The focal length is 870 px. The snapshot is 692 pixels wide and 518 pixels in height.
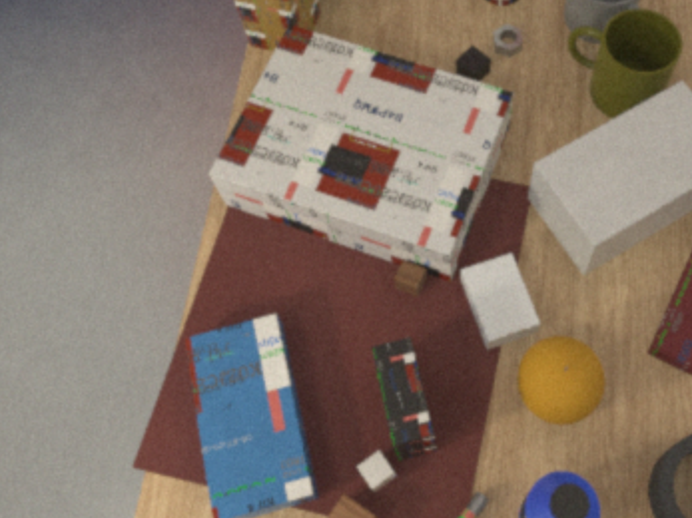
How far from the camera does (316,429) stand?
2.830ft

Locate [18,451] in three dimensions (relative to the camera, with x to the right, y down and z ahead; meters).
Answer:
(-0.537, 0.314, 1.552)

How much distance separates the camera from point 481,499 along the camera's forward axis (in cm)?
80.8

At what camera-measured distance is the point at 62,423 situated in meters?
1.56

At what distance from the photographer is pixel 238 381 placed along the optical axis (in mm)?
850

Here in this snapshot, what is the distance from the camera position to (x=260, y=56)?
1.03 metres

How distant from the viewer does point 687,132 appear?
0.84 meters

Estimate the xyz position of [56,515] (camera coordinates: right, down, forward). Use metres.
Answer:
(-0.459, 0.407, 1.507)

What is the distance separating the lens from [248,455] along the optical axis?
0.82 metres

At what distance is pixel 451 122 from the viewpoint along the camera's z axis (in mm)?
878

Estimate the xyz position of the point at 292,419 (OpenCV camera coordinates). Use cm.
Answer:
(-4.8, 14.6, 83.1)

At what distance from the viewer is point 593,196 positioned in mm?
823
